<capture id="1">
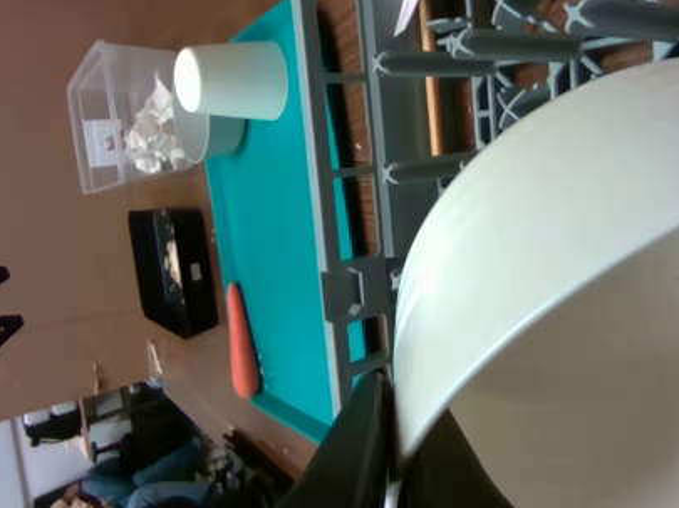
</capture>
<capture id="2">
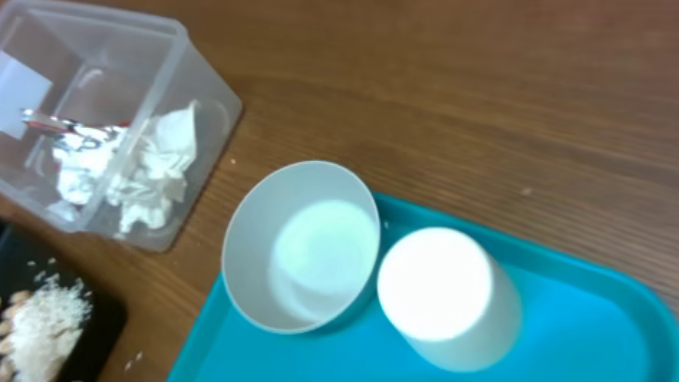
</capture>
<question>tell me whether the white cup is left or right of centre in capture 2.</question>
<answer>right</answer>
